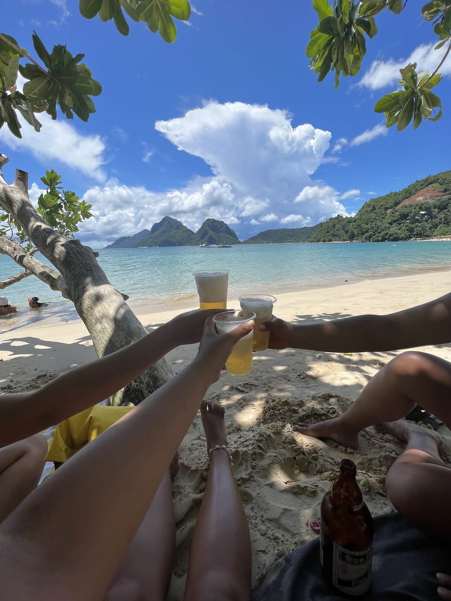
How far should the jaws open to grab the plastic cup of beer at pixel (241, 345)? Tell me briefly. That'd be about 70 mm.
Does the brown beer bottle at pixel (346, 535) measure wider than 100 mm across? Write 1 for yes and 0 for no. 0
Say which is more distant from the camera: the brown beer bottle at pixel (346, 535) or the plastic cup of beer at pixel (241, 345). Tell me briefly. That's the plastic cup of beer.
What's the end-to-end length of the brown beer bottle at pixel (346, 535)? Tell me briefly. I'd say 204 mm.
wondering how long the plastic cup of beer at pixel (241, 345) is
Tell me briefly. Around 133 mm long.
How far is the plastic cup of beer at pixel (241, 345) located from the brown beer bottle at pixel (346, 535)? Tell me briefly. Looks like 348 mm.
